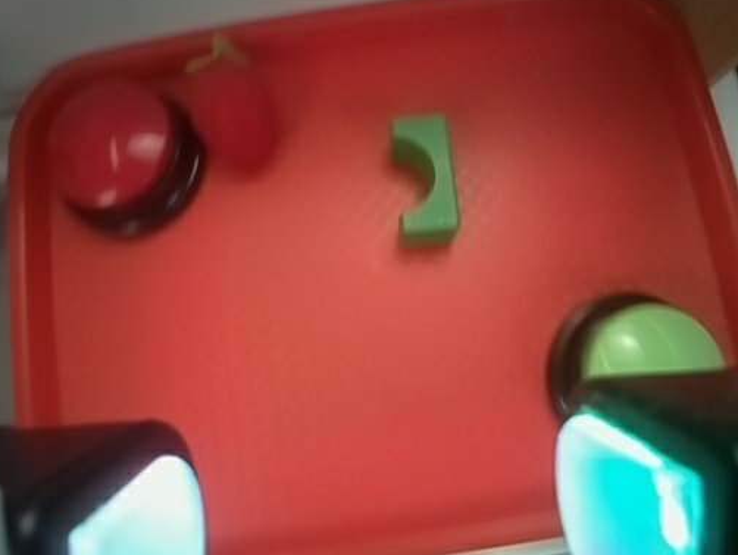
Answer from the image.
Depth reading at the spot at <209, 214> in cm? 28.9 cm
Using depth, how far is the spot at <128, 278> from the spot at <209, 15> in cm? 16.5 cm
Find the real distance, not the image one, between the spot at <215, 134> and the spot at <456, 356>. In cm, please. 18.0 cm
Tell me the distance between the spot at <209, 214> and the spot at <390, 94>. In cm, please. 13.1 cm
